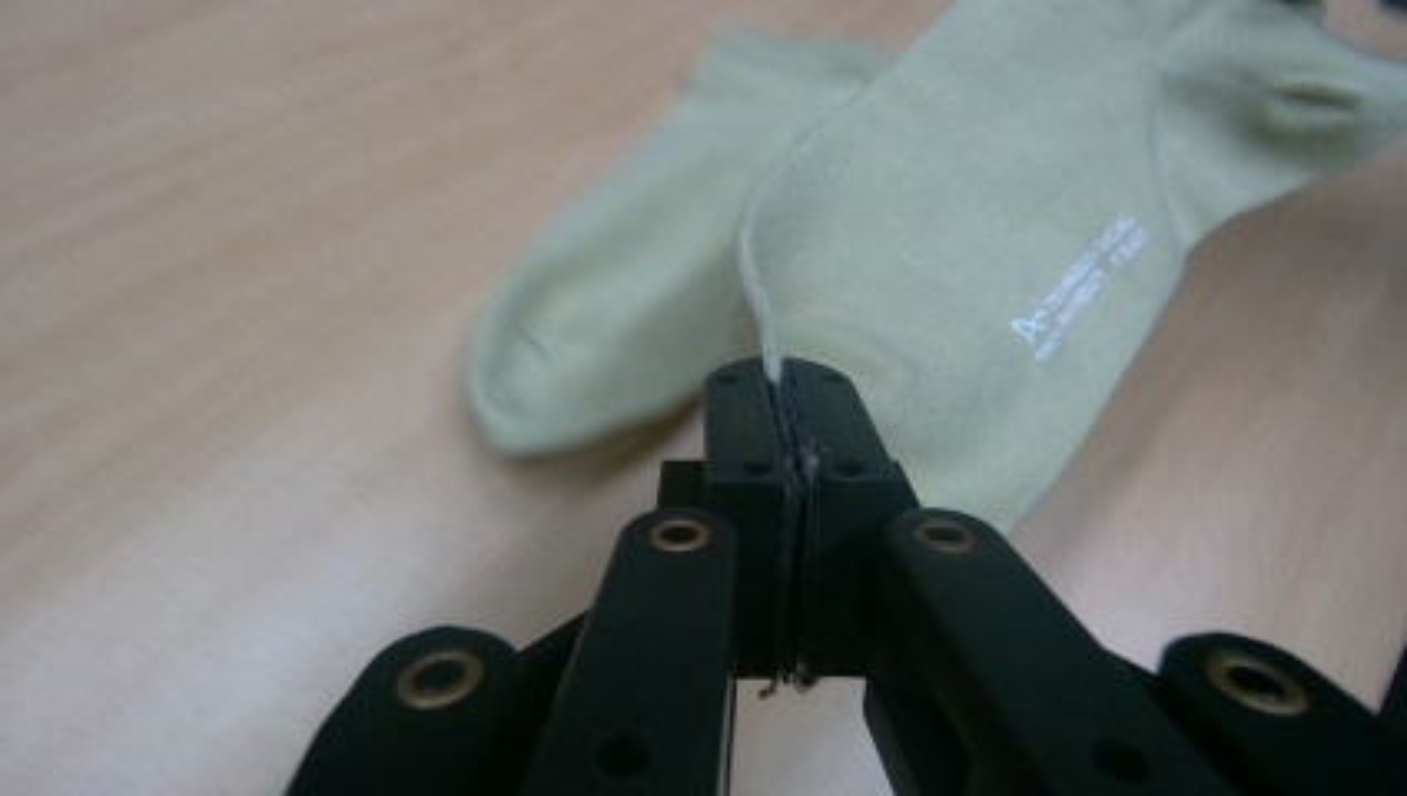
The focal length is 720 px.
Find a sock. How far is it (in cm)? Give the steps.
Location: (973, 223)
Opposite edges: (913, 50), (1166, 299)
Span in the image = √((1166 − 913)² + (299 − 50)²) = 355 px
True span ≈ 6.9 cm
Depth = focal length × true span ÷ span in the image = 720 × 6.9 ÷ 355 = 14.0 cm
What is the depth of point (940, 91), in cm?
13.9
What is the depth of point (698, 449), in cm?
18.5
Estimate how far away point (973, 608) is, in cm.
6.3
